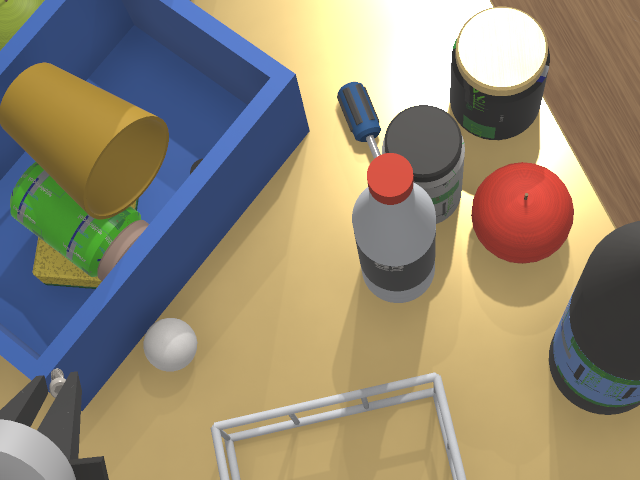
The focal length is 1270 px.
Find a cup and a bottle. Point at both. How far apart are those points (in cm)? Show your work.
Cup: at (79, 136), depth ≈ 91.3 cm
Bottle: at (395, 231), depth ≈ 87.1 cm
Offset in the image plane ≈ 23.6 cm
Depth offset = 91.3 − 87.1 = 4.2 cm
Distance = √(offset in the image plane² + depth offset²) = √(23.6² + 4.2²) = 24.0 cm
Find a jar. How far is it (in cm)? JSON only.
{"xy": [430, 153], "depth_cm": 93.3}
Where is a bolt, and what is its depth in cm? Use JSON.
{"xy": [56, 382], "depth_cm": 78.3}
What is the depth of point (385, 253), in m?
0.894
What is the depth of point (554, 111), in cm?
183.8
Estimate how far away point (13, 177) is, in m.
1.085
